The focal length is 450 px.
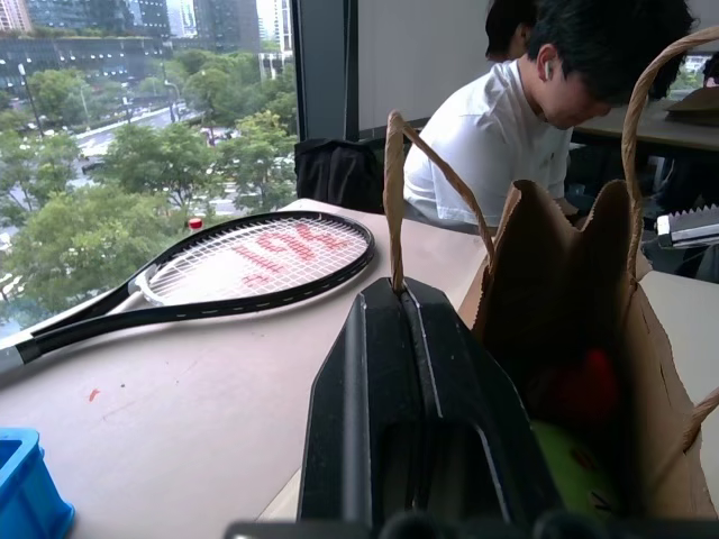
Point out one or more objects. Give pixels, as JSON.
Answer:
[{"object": "green blob", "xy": [574, 471]}]

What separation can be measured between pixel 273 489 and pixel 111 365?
226 mm

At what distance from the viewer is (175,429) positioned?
1.219ft

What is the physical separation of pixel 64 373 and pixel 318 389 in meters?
0.463

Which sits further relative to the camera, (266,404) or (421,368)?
(266,404)

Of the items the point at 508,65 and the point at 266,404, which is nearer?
the point at 266,404

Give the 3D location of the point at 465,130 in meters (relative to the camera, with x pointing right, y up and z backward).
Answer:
(0.202, 0.271, -0.864)

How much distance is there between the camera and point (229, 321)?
51.1 centimetres

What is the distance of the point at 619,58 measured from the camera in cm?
67.2

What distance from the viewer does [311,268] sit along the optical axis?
23.94 inches

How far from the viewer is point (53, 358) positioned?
1.466 ft

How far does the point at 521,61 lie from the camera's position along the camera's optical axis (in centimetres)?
84.4

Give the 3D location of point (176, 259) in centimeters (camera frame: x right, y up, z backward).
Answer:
(-26.5, 1.5, -63.8)

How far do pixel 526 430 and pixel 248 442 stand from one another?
13.46 inches

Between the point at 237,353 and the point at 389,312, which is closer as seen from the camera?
the point at 389,312

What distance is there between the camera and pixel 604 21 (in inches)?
26.08

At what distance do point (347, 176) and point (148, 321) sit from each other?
63.1 centimetres

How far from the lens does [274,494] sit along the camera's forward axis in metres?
0.321
